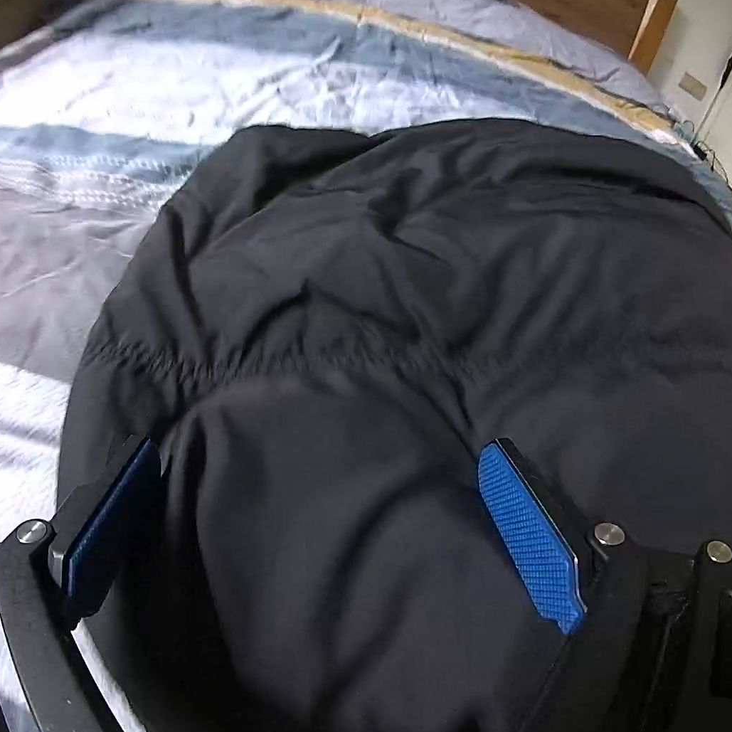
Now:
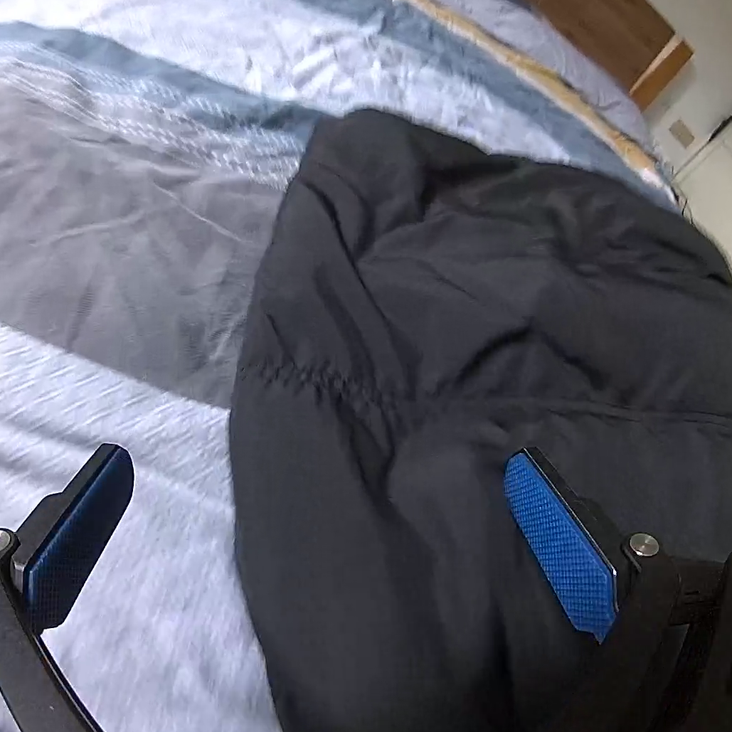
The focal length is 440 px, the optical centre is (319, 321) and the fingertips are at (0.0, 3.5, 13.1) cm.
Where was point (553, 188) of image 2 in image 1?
[421, 148]
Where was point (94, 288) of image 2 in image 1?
[42, 321]
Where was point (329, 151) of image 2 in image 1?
[194, 176]
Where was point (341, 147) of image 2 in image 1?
[203, 170]
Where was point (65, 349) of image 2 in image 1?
[18, 367]
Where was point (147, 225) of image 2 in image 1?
[83, 269]
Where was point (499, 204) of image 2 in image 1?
[346, 180]
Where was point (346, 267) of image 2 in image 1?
[169, 267]
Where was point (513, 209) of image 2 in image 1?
[361, 181]
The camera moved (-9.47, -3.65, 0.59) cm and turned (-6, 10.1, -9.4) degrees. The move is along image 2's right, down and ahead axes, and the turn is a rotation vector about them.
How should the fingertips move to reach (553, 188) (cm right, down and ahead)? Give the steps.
Match in image 1: (421, 148)
Lens distortion: too large to triangulate
Depth ≈ 20.3 cm
Right of the camera ≈ 12.5 cm
Down from the camera ≈ -7.1 cm
Offset = (right, down, depth) - fingertips = (12.5, -7.1, 20.3) - (0.0, 3.5, 13.1) = (12.5, -10.6, 7.2) cm
Between the fingers? no
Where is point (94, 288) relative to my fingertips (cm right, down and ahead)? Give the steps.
Match in image 1: (42, 321)
Lens distortion: too large to triangulate
Depth ≈ 18.4 cm
Right of the camera ≈ -10.4 cm
Down from the camera ≈ -1.5 cm
Offset = (right, down, depth) - fingertips = (-10.4, -1.5, 18.4) - (0.0, 3.5, 13.1) = (-10.4, -5.0, 5.3) cm
Between the fingers? no
